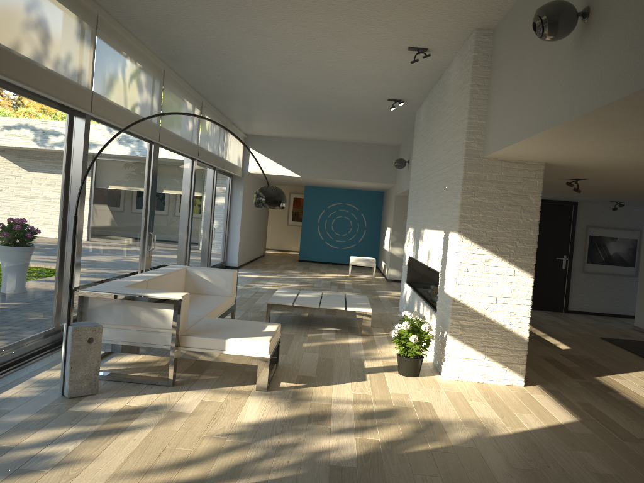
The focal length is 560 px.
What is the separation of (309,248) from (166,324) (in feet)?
39.2

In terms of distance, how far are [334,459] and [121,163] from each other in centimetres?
413

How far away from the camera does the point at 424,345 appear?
4.82 meters

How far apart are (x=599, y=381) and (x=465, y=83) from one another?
10.00ft

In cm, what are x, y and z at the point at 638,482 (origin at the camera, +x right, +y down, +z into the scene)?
(176, 138, 311)

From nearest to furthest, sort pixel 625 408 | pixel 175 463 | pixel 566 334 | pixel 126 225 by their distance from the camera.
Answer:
pixel 175 463
pixel 625 408
pixel 126 225
pixel 566 334

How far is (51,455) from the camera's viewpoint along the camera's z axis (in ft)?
9.38

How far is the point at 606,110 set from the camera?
8.82ft

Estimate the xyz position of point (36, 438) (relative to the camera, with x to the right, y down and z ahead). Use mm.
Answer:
(-1559, 1115, 3042)

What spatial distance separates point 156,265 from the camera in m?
7.37

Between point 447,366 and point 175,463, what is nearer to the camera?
point 175,463

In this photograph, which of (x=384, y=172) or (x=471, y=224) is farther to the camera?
(x=384, y=172)

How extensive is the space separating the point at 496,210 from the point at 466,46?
1.54 m

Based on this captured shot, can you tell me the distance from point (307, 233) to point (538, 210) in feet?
37.7

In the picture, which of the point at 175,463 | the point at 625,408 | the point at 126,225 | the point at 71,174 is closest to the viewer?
the point at 175,463

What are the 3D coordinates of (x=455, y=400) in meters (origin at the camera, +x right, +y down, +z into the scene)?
(1.03, 1.29, 4.30)

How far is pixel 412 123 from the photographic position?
31.3ft

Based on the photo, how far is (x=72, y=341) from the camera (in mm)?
3658

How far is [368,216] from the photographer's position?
16.0m

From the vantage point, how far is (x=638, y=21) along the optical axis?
2.34 metres

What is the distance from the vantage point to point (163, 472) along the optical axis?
2773 millimetres

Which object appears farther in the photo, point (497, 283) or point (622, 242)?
point (622, 242)

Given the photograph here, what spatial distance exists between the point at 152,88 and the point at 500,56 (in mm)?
3976
